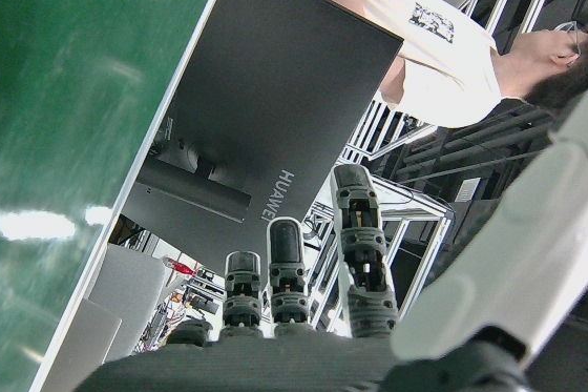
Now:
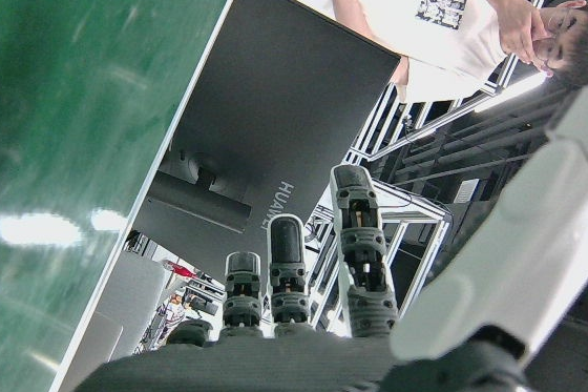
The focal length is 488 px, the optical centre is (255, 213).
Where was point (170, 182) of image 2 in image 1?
[169, 171]
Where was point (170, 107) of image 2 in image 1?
[166, 73]
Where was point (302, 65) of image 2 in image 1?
[303, 49]
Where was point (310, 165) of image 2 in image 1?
[311, 153]
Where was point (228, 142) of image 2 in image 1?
[228, 130]
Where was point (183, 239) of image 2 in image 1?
[182, 230]
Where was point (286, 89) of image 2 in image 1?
[286, 75]
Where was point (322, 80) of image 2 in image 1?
[323, 64]
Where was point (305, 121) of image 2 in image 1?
[305, 107]
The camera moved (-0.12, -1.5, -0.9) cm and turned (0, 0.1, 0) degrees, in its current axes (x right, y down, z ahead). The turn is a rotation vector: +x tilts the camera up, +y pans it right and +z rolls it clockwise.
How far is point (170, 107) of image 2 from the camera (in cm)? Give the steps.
Match in image 1: (166, 73)
Lens distortion: small
With the camera's turn undone = (166, 73) rotated by (0, -0.1, 0) degrees = (165, 73)
Shift in y = 73 - 107 = -34 px
Pixels from centre = 73 - 213 = -140 px
Depth = (focal length * move down - pixels from centre * move ahead) / shift = (488 * (-1.5) - (-140) * (-0.9)) / (-34) = (-732 - 126) / (-34) = -858 / (-34) = 25.2 cm
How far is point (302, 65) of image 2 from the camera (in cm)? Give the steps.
Match in image 1: (303, 49)
Lens distortion: small
With the camera's turn undone = (303, 49) rotated by (0, -0.1, 0) degrees = (302, 49)
Shift in y = 49 - 65 = -16 px
Pixels from centre = 49 - 213 = -164 px
Depth = (focal length * move down - pixels from centre * move ahead) / shift = (488 * (-1.5) - (-164) * (-0.9)) / (-16) = (-732 - 147.6) / (-16) = -879.6 / (-16) = 55.0 cm
